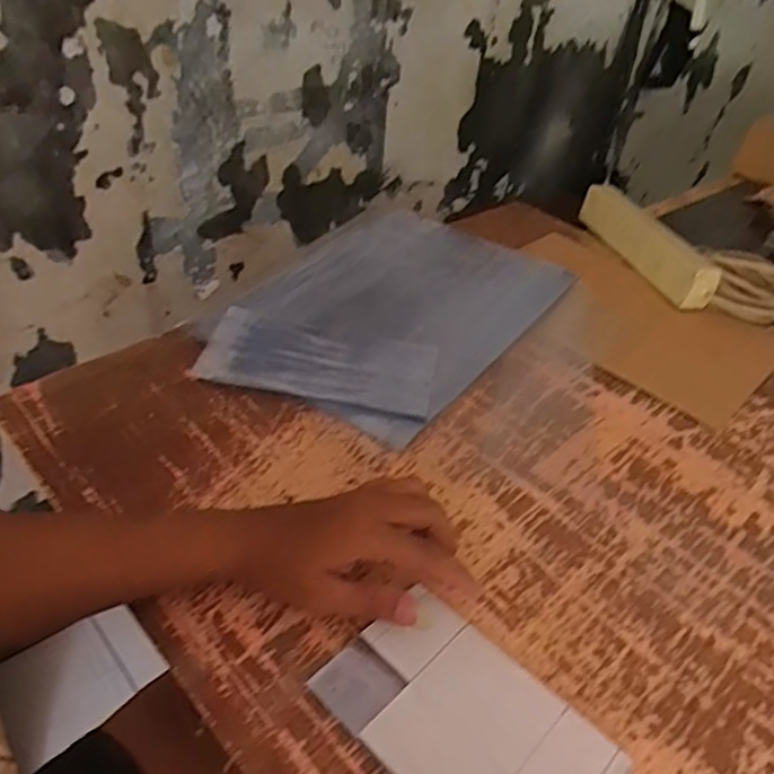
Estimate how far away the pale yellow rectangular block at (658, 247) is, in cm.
90.6
